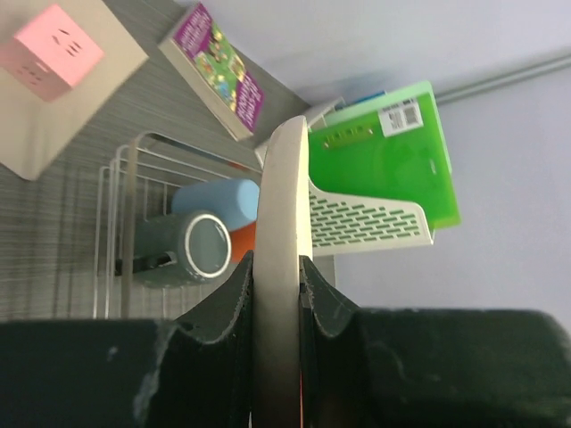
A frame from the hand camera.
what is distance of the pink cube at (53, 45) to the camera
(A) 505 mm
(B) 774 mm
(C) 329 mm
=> C
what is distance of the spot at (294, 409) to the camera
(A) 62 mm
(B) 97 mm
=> B
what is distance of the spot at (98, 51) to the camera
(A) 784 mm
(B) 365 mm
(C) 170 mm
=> B
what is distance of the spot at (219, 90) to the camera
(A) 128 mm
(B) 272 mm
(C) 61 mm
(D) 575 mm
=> D
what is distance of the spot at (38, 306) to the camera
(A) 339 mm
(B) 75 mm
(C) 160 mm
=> A
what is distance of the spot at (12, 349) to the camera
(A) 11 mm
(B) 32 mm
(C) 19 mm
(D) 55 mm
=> B
